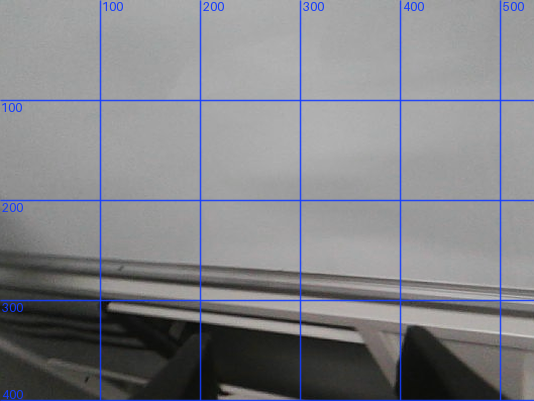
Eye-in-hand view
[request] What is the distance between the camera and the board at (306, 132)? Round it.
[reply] 23 centimeters
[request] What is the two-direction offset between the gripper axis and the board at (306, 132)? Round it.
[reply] left 0 centimeters and up 3 centimeters
